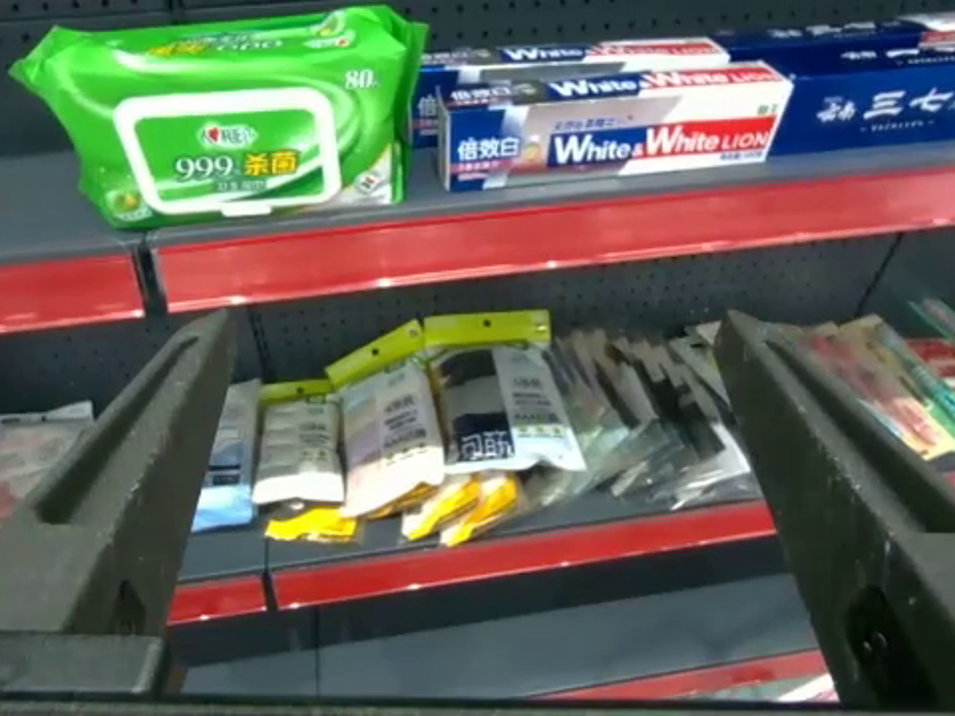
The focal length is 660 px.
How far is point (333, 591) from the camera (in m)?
0.698
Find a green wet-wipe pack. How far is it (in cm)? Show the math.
Position in the image: (227, 110)
Endpoints: (66, 130), (410, 106)
Span in the image = sqrt((410 - 66)**2 + (130 - 106)**2) = 345 px
True span ~ 18.8 cm
Distance = focal length * true span / span in the image = 660 * 18.8 / 345 = 36.0 cm
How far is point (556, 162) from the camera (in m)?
0.425
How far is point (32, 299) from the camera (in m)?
0.401
